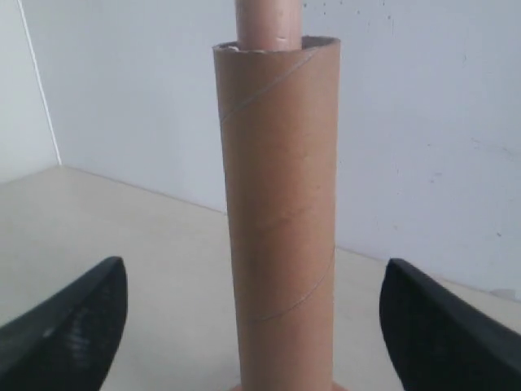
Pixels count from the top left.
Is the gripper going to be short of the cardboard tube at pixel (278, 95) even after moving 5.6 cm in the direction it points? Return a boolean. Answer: false
